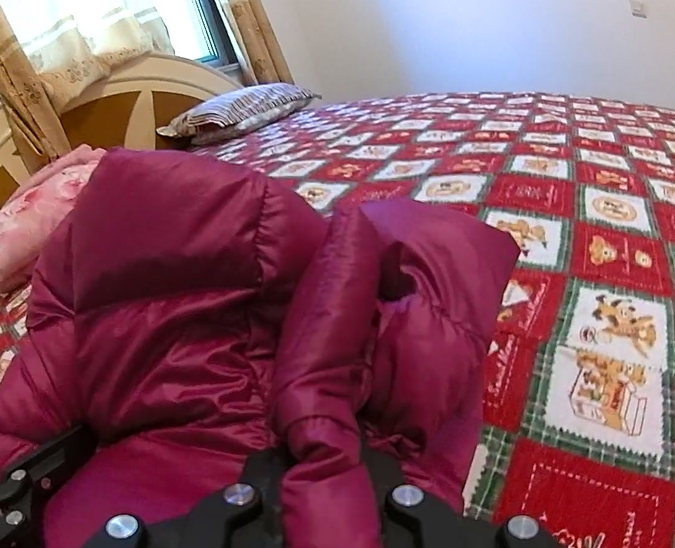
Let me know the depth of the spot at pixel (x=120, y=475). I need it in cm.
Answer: Maybe 10.8cm.
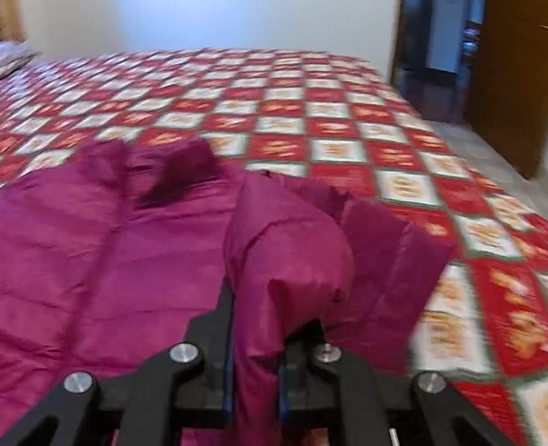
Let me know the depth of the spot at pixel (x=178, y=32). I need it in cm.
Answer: Maybe 193.7cm.
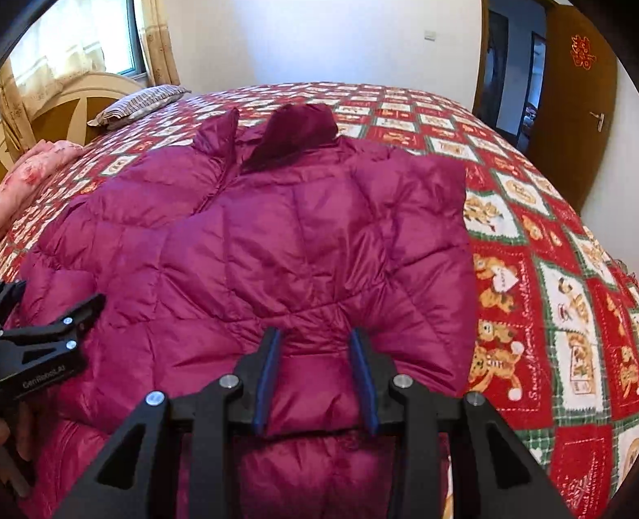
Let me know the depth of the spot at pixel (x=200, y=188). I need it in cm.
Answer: Maybe 22.6cm.
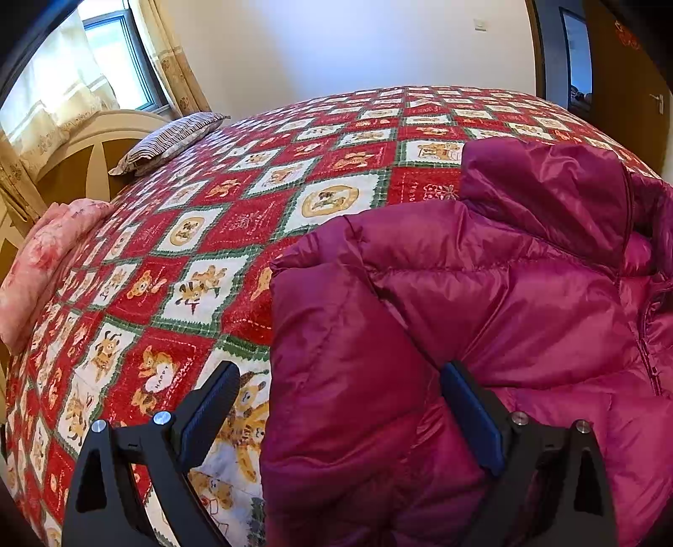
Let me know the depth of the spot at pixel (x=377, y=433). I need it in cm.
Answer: Maybe 8.2cm.
